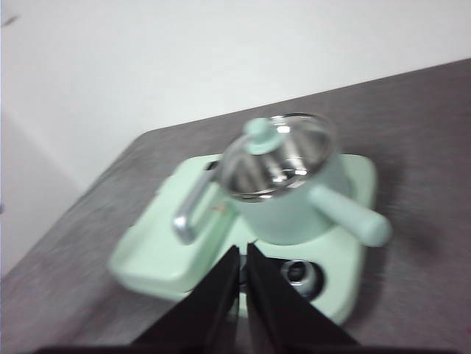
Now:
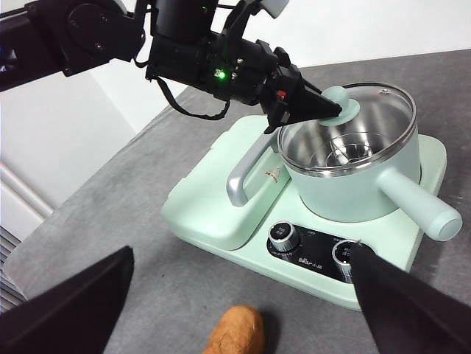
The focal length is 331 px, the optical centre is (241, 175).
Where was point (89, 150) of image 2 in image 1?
[36, 216]
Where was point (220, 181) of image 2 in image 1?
[167, 224]
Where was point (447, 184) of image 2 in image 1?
[382, 196]
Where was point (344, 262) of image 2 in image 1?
[293, 282]
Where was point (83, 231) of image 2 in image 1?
[30, 300]
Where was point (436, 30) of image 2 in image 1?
[353, 64]
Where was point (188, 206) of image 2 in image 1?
[138, 254]
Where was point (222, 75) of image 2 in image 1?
moved
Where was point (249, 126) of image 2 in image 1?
[192, 167]
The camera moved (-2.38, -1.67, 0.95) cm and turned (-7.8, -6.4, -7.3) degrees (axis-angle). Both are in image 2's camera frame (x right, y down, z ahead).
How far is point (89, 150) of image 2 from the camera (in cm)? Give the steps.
Same point in image 1: (36, 216)
Lens distortion: small
Without the rotation = (36, 216) rotated by (7.8, 6.4, 7.3) degrees = (84, 147)
Parallax in x = 84 - 89 = -5 px, too small to triangulate
Depth by eye: about 152.6 cm
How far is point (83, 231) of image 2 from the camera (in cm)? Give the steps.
Same point in image 1: (30, 300)
Lens distortion: small
Without the rotation = (30, 300) rotated by (7.8, 6.4, 7.3) degrees = (75, 222)
Parallax in y = 222 - 231 = -9 px, too small to triangulate
Depth by eye: about 73.5 cm
